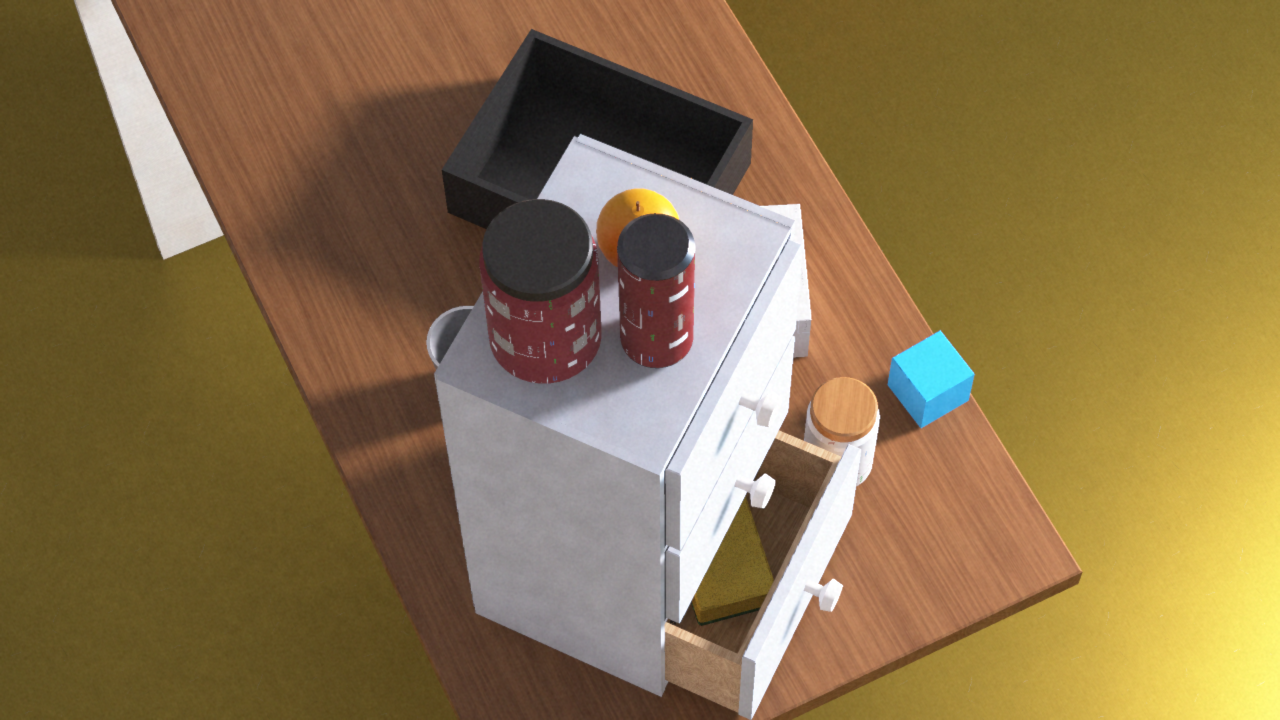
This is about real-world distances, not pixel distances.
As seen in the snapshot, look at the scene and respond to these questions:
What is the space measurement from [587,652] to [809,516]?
0.734 feet

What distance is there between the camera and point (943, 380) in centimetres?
226.2

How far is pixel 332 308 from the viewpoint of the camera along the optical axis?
93.05 inches

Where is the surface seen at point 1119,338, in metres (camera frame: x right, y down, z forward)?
(0.634, -0.028, 3.376)

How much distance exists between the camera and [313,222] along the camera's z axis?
240.8 cm

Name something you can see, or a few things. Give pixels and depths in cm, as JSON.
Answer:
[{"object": "jar", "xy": [844, 420], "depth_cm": 218.0}, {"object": "cube", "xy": [930, 379], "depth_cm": 226.2}]

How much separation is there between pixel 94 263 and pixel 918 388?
155.0cm

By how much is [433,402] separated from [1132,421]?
1300 mm

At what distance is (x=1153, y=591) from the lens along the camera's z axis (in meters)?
3.203

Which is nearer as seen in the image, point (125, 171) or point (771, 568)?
point (771, 568)

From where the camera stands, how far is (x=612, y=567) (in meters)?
1.984

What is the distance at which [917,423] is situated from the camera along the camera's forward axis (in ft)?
7.542

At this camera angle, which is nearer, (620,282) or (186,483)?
(620,282)

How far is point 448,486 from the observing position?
7.465 ft

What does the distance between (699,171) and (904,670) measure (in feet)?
3.148

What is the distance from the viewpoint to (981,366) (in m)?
3.358

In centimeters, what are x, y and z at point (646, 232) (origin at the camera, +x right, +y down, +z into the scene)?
(0.4, -8.7, 173.8)
